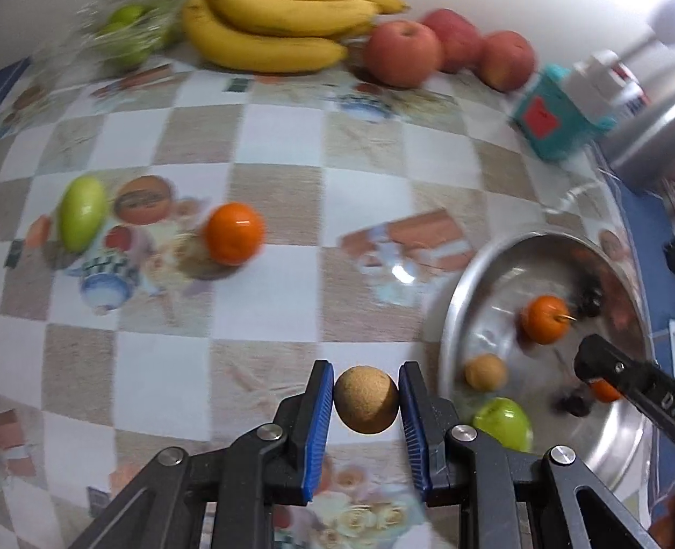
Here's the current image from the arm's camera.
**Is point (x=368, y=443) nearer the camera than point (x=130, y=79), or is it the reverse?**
Point (x=368, y=443).

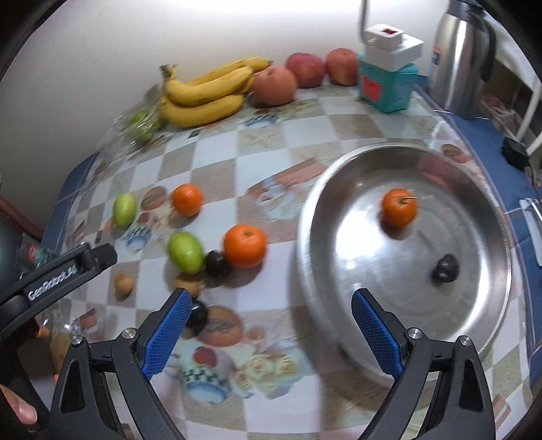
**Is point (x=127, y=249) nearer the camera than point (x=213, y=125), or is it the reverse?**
Point (x=127, y=249).

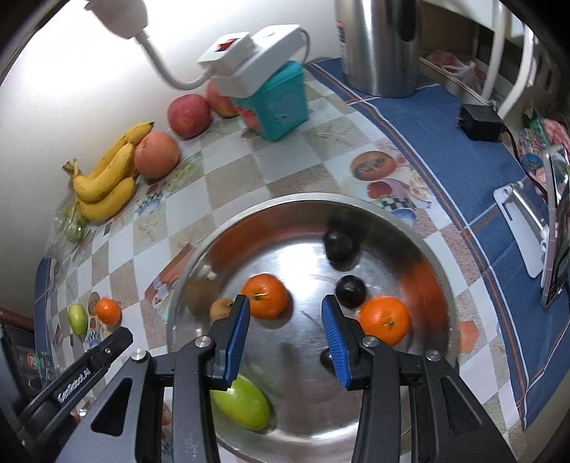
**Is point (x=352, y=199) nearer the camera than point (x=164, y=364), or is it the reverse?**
Point (x=164, y=364).

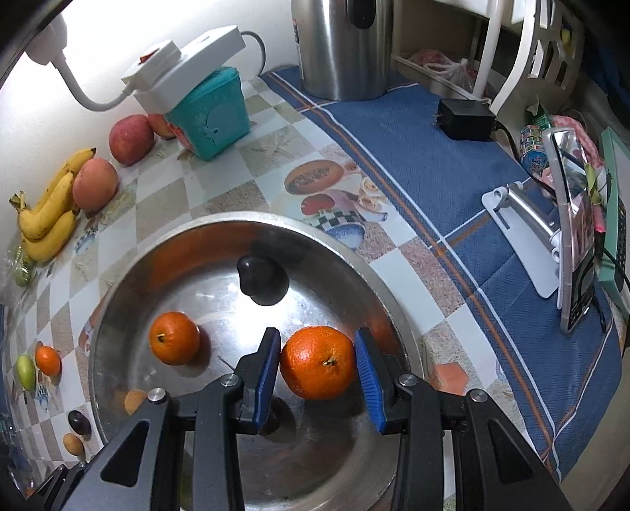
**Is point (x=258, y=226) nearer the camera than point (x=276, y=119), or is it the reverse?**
Point (x=258, y=226).

